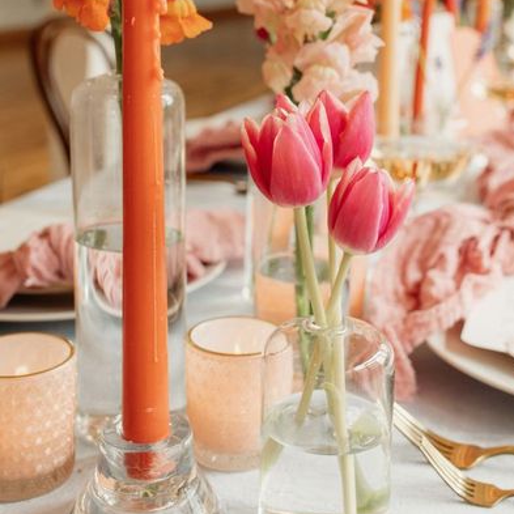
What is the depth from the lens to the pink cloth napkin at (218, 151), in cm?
153.0
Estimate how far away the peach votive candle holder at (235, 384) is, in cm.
65.8
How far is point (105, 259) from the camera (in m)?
0.701
